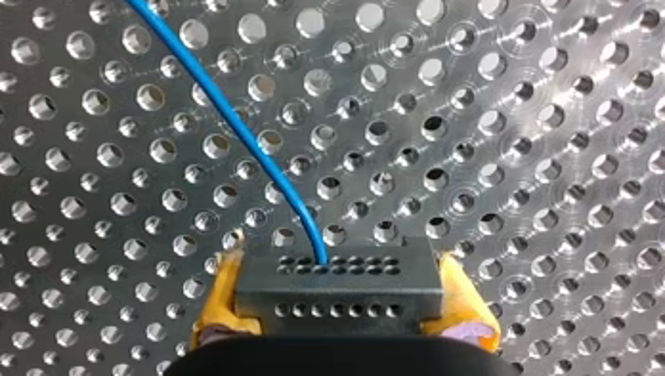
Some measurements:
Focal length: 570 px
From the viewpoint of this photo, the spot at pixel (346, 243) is 227 mm away.
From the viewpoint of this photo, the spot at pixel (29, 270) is 236 mm away.
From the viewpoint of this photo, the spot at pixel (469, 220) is 221 mm away.
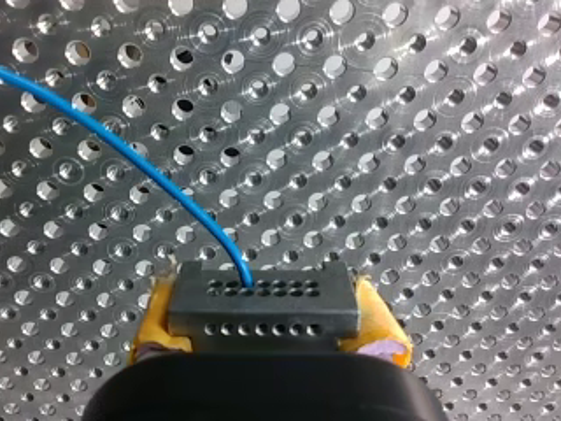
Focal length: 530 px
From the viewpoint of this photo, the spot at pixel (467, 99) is 224 mm away.
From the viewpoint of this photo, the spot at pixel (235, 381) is 84 mm away.
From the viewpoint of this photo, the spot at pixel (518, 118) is 229 mm away.
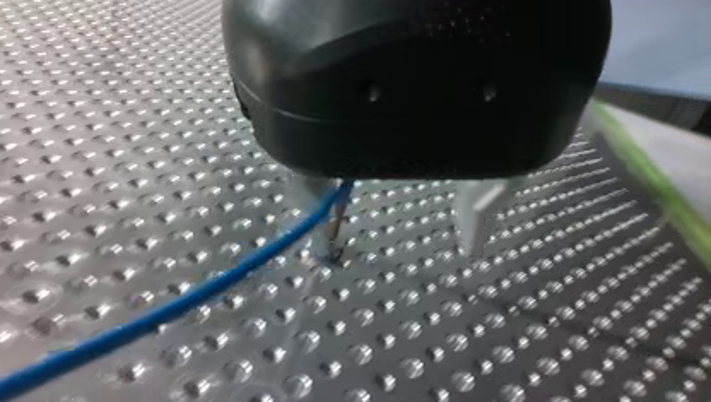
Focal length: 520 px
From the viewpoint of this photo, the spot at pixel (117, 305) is 176 mm away.
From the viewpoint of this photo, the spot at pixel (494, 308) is 235 mm away.
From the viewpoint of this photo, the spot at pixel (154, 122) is 295 mm away.
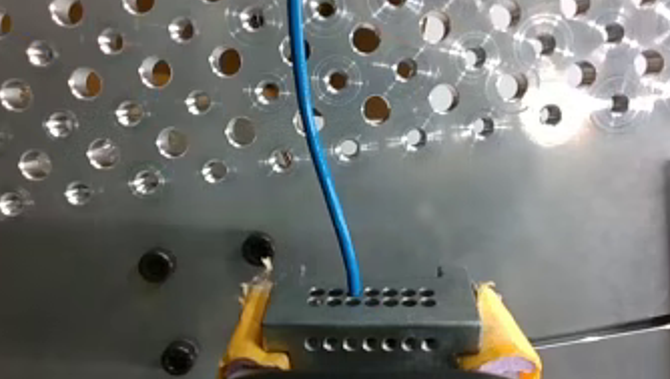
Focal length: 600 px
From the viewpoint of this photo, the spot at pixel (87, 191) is 181 mm away.
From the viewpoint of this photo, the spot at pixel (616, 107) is 178 mm away.
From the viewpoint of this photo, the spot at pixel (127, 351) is 189 mm away.
